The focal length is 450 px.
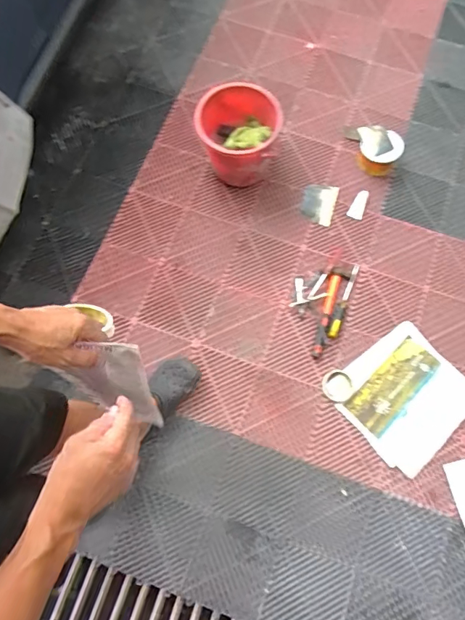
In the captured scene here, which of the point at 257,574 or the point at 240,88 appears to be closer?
the point at 257,574

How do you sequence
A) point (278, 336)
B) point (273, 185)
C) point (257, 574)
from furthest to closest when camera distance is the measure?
1. point (273, 185)
2. point (278, 336)
3. point (257, 574)

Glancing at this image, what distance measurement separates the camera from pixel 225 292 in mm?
1390

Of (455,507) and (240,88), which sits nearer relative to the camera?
(455,507)

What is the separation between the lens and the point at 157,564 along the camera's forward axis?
1176mm

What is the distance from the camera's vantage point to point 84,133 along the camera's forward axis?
1706 millimetres

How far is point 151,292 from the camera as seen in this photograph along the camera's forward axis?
4.657 feet

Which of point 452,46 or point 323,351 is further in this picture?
point 452,46

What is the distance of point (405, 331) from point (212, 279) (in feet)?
1.98

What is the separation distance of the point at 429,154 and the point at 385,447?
994mm

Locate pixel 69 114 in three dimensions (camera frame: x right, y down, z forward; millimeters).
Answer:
(-631, -764, 1753)

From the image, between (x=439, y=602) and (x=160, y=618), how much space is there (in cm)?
72.7

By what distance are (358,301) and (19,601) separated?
1123 millimetres

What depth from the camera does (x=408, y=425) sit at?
1.22m

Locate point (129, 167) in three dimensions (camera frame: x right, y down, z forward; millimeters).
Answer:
(-362, -506, 1592)

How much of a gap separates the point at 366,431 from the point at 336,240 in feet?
1.94

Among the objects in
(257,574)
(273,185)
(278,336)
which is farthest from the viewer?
(273,185)

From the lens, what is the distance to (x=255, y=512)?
1.20 meters

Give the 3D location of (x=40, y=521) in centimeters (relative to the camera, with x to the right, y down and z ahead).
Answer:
(-18.8, 20.7, 46.7)

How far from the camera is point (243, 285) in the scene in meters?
1.39

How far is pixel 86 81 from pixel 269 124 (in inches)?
32.78

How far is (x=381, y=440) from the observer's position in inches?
47.86

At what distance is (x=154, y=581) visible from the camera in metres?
1.16
